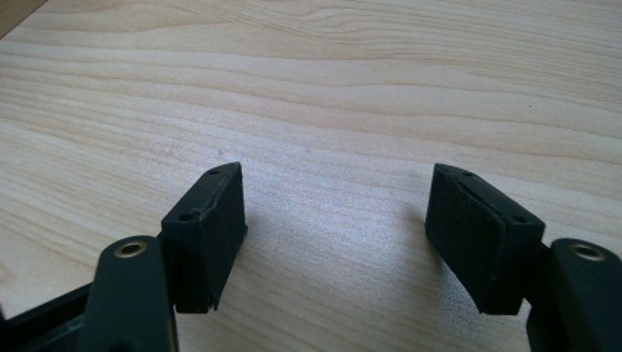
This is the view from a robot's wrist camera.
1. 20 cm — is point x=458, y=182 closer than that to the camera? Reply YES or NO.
YES
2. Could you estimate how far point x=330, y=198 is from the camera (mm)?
The depth is 113 mm.
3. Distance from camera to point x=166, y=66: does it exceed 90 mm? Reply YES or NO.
YES
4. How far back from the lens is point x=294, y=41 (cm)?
It's about 15.2 cm away.
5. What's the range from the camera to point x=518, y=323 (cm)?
That's 8.9 cm.
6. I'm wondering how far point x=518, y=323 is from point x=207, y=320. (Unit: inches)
Around 3.5 in.
